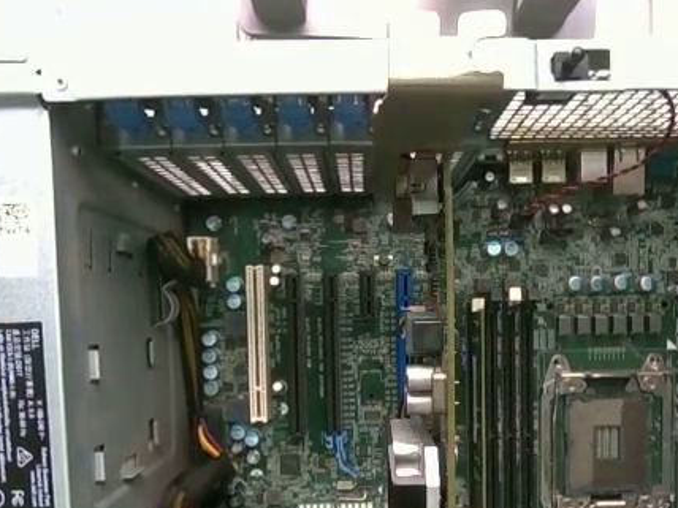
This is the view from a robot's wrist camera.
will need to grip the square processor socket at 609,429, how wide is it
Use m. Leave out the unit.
0.049

